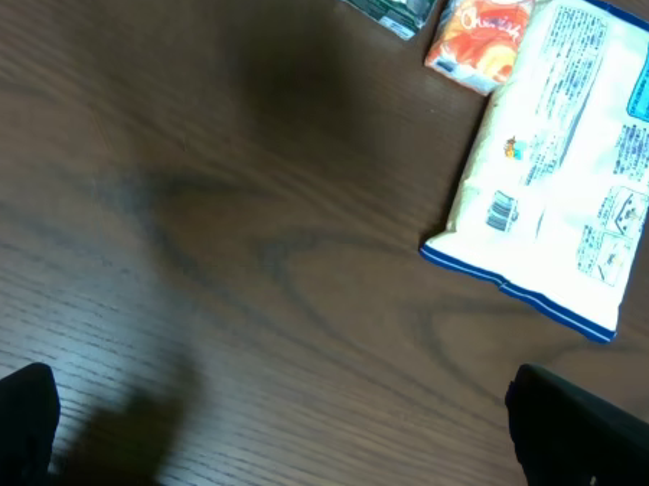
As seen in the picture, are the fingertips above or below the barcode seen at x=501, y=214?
Below.
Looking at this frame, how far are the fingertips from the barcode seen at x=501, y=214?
249 mm.
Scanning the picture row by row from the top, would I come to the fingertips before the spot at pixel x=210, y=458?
Yes.
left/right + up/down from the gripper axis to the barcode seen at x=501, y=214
141 mm right / 50 mm down.
